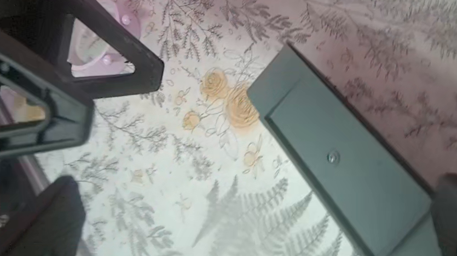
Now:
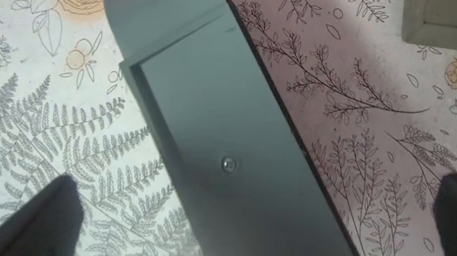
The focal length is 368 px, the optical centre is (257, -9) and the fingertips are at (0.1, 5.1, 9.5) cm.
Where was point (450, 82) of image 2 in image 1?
out of view
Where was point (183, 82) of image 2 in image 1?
[292, 119]
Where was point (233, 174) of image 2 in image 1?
[336, 163]
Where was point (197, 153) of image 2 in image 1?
[316, 161]
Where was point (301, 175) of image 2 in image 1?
[376, 150]
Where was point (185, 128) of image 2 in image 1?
[299, 145]
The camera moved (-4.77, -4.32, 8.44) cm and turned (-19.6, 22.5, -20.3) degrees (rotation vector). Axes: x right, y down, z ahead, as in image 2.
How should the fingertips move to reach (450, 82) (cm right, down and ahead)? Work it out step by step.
Match in image 1: out of view, so can't triangulate
Depth by eye ≈ 23.1 cm
Right of the camera ≈ 12.1 cm
Down from the camera ≈ 5.3 cm
From the fingertips = (right, down, depth) - fingertips = (12.1, 5.3, 23.1) - (0.1, 5.1, 9.5) = (12.0, 0.2, 13.6) cm
Between the fingers? no
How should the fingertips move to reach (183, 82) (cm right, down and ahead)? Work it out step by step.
Match in image 1: (292, 119)
Lens distortion: small
With the camera's turn undone = (292, 119) rotated by (19.6, -22.5, 20.3) degrees = (123, -29)
Disparity in y = -29 - 82 = -111 px
Pixels from centre = -29 - (-9) = -20 px
Depth = (focal length * move down - pixels from centre * move ahead) / disparity = (368 * (-4.32) - (-20) * 8.44) / (-111) = (-1589.76 - (-168.8)) / (-111) = -1420.96 / (-111) = 12.8 cm
Right of the camera ≈ -2.6 cm
Down from the camera ≈ 3.0 cm
From the fingertips = (right, down, depth) - fingertips = (-2.6, 3.0, 12.8) - (0.1, 5.1, 9.5) = (-2.7, -2.1, 3.3) cm
Between the fingers? no
